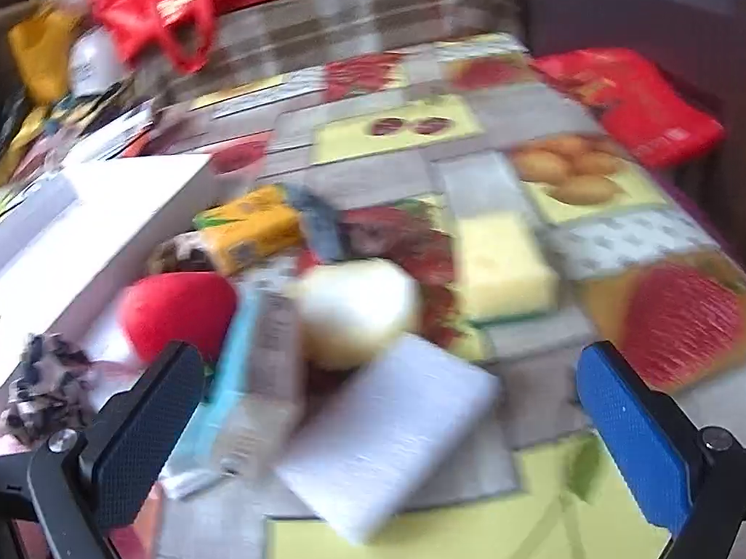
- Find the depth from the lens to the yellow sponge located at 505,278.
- That's 20.6 cm.
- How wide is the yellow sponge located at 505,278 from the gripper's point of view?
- It measures about 4.3 cm.
